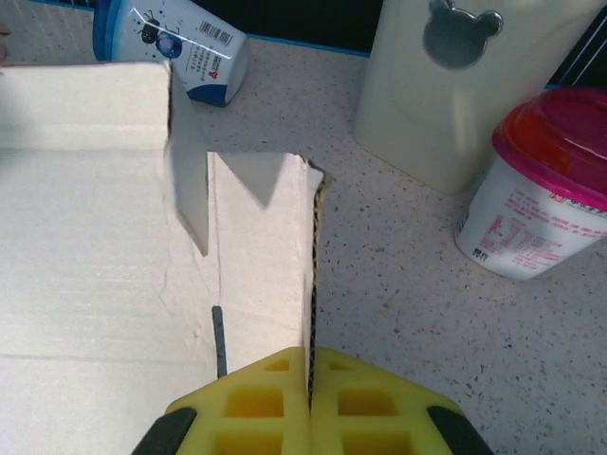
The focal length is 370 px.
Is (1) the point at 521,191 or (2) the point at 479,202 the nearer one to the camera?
(1) the point at 521,191

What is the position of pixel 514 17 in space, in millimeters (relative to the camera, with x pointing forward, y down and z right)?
(206, -120, 117)

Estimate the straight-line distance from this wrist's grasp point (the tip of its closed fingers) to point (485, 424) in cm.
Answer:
16.6

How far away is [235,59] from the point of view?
309mm

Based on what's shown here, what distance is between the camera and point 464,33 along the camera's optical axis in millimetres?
226

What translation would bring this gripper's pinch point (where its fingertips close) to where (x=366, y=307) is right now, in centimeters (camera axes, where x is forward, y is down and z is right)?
(14.6, 1.4, 3.8)

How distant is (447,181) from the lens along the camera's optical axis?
0.999 ft

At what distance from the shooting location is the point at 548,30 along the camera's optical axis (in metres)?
0.20

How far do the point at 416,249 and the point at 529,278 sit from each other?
3.26 inches

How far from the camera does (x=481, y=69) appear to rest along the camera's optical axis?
0.23 meters

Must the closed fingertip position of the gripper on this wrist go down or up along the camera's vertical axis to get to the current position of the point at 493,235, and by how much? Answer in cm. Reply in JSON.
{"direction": "up", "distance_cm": 3.2}

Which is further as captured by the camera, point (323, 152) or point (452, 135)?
point (323, 152)

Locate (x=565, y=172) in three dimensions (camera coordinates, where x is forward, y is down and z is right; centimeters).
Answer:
(18.6, -3.0, 13.2)

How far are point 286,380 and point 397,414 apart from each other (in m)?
0.02

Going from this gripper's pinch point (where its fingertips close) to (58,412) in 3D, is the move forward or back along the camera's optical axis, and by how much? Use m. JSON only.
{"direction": "forward", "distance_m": 0.026}

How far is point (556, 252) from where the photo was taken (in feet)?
0.76

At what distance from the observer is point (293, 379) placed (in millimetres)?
73

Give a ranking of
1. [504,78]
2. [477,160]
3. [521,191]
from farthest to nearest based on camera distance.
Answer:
1. [477,160]
2. [504,78]
3. [521,191]

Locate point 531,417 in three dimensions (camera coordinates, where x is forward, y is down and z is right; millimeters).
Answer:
(210, 107, 130)

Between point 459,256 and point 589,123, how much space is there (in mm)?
116

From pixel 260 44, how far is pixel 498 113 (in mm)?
294

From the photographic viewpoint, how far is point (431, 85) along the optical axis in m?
0.26

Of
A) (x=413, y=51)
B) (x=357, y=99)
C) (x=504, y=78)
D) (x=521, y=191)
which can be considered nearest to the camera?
(x=521, y=191)

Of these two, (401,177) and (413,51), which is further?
(401,177)

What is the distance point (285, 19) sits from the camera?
1.486 feet

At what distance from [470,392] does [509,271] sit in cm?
9.3

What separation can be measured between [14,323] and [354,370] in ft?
0.38
